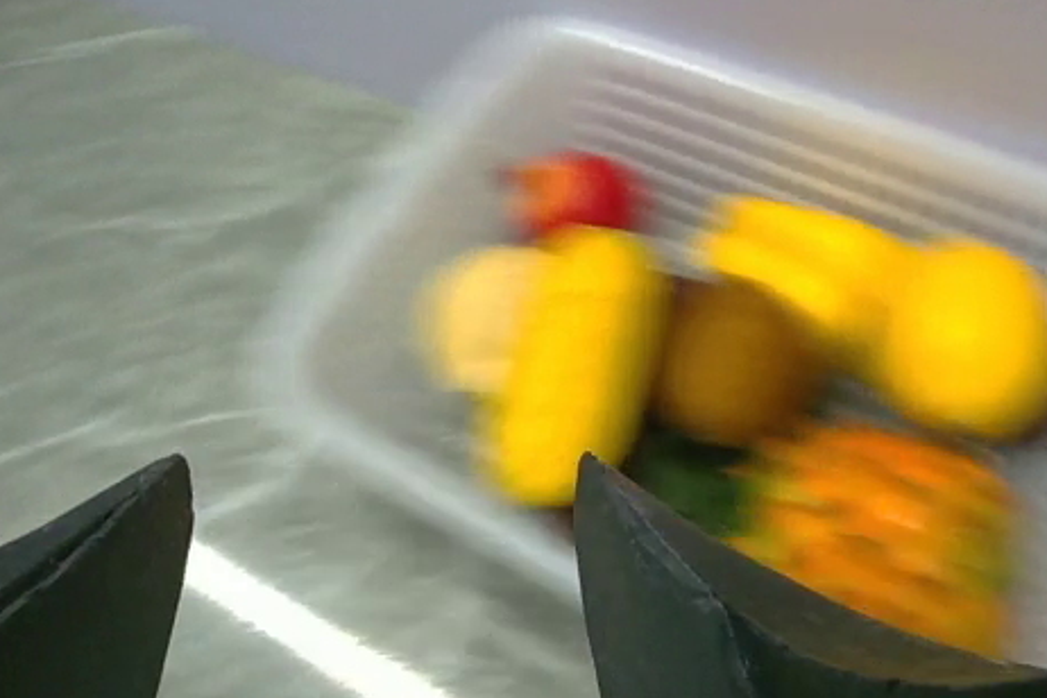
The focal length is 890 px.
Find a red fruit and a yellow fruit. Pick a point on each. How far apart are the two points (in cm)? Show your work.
Red fruit: pixel (576, 186), depth ≈ 44.8 cm
Yellow fruit: pixel (973, 361), depth ≈ 33.2 cm
Offset in the image plane ≈ 15.6 cm
Depth offset = 44.8 - 33.2 = 11.6 cm
Distance = √(offset in the image plane² + depth offset²) = √(15.6² + 11.6²) = 19.4 cm
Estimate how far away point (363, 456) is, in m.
0.36
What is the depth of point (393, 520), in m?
0.45
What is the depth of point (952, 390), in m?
0.34
